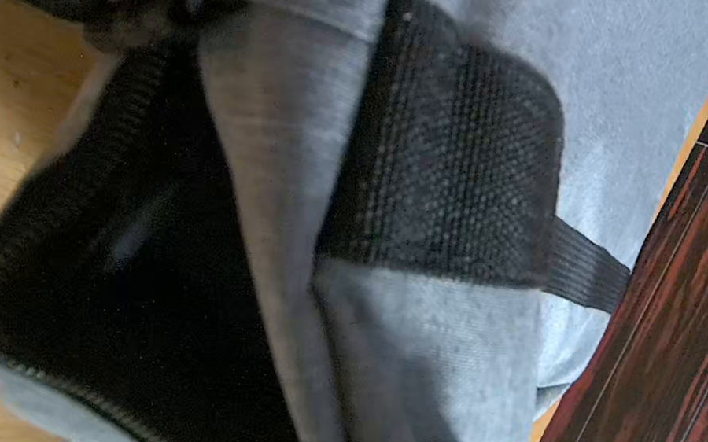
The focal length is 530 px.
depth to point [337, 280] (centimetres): 7.4
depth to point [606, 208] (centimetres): 24.1
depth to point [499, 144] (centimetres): 8.4
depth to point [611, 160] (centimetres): 22.9
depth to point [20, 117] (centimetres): 14.9
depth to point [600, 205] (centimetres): 23.5
